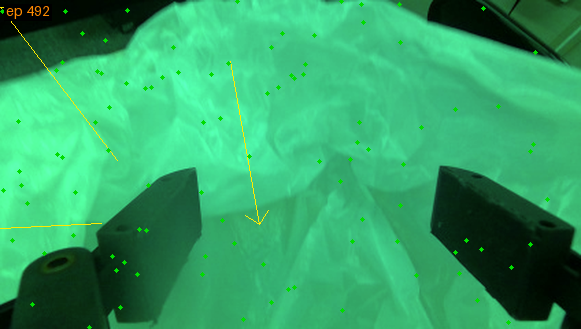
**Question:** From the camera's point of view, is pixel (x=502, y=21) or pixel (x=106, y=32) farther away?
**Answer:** pixel (x=106, y=32)

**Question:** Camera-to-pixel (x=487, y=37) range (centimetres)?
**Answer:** 64 centimetres

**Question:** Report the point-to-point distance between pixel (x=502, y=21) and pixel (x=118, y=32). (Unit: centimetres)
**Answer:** 168 centimetres

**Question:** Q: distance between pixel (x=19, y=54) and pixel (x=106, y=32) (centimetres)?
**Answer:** 38 centimetres

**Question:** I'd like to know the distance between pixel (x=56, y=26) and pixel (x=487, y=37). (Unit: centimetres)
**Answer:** 187 centimetres

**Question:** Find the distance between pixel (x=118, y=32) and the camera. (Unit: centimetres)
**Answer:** 155 centimetres

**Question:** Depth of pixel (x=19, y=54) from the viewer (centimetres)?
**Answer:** 138 centimetres

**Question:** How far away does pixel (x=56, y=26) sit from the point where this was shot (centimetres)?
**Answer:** 150 centimetres

